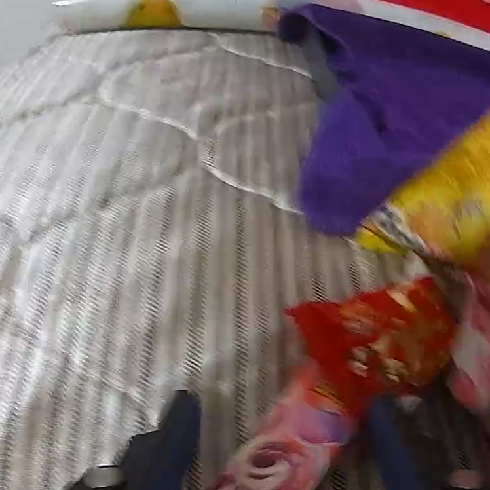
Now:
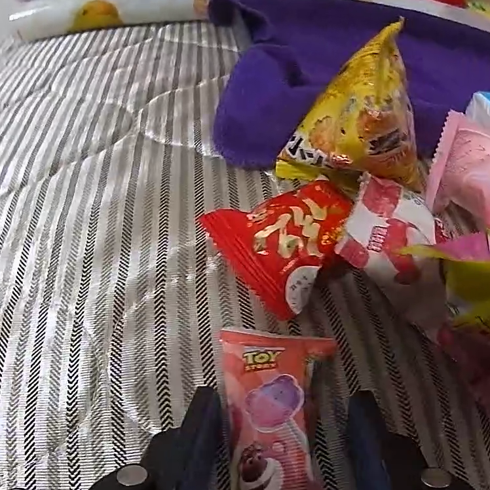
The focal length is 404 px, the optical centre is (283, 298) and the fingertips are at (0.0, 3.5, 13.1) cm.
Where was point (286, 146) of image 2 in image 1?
[374, 216]
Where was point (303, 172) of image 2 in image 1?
[389, 247]
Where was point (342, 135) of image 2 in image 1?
[454, 236]
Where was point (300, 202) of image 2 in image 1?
[402, 312]
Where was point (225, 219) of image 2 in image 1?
[319, 317]
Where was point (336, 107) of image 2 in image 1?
[449, 198]
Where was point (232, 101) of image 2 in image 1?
[320, 155]
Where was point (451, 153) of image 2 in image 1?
out of view
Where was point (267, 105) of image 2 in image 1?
[359, 165]
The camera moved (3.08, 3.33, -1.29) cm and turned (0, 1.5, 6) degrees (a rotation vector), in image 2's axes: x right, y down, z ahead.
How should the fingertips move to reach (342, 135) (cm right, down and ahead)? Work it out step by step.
Same point in image 1: (454, 236)
Lens distortion: too large to triangulate
Depth by eye: about 13.6 cm
Right of the camera: about 2.1 cm
Down from the camera: about -5.9 cm
From the fingertips = (right, down, depth) - fingertips = (2.1, -5.9, 13.6) - (0.0, 3.5, 13.1) = (2.1, -9.4, 0.5) cm
Between the fingers? no
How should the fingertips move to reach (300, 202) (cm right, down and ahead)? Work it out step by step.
Same point in image 1: (402, 312)
Lens distortion: small
Corrected for the turn = (402, 312) rotated by (0, -1.5, -6) degrees = (391, 300)
Disparity in y = 300 - 202 = 98 px
Pixels from centre = 300 - 298 = 2 px
Depth = (focal length * move down - pixels from centre * move ahead) / disparity = (404 * 3.33 - 2 * (-1.29)) / 98 = (1345.32 - (-2.58)) / 98 = 1347.9 / 98 = 13.8 cm
Right of the camera = (x - centre x) * depth / focal length = (300 - 283) * 13.8 / 404 = 0.6 cm
Down from the camera = (y - centre y) * depth / focal length = (202 - 298) * 13.8 / 404 = -3.3 cm
From the fingertips = (right, down, depth) - fingertips = (0.6, -3.3, 13.8) - (0.0, 3.5, 13.1) = (0.6, -6.8, 0.7) cm
Between the fingers? no
